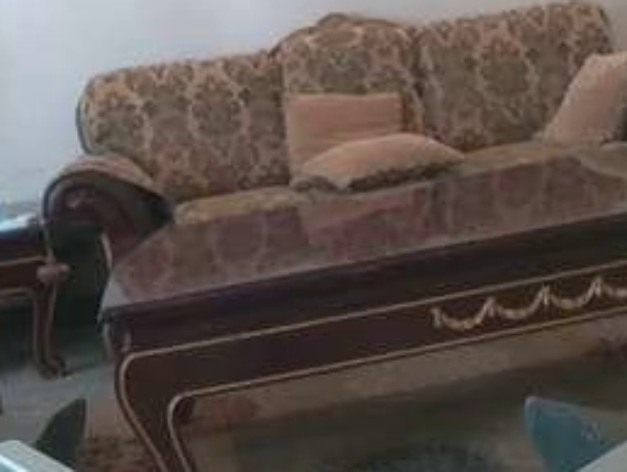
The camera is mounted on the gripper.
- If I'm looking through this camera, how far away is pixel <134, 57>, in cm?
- 382.0 cm
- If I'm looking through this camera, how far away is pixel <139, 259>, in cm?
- 218.9 cm
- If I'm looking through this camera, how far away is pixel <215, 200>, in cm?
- 348.1 cm
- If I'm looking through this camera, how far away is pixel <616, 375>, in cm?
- 247.0 cm
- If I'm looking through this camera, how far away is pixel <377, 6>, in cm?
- 394.5 cm
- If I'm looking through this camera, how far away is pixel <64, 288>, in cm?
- 335.4 cm
